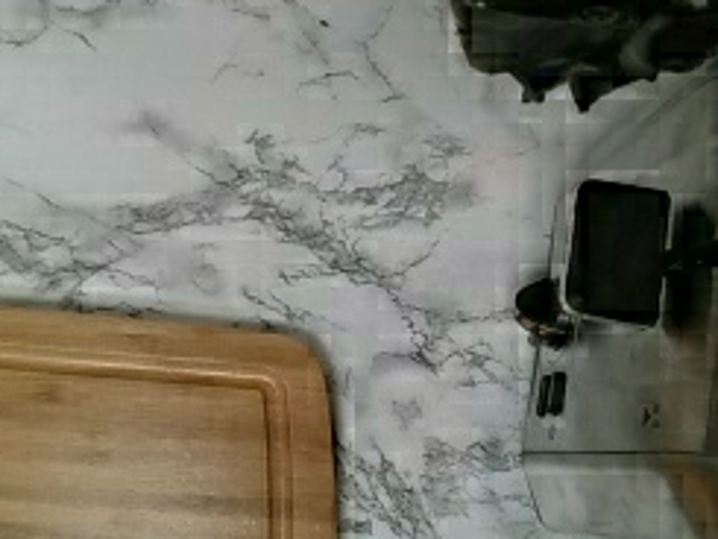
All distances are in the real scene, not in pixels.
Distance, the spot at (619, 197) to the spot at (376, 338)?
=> Just about 6.3 inches.
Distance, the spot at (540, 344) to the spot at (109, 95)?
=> Just about 8.4 inches.
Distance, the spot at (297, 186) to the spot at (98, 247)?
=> Just about 3.5 inches.
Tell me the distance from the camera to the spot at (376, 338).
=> Its depth is about 15.3 inches.
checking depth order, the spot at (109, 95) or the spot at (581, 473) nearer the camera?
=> The spot at (581, 473) is closer to the camera.
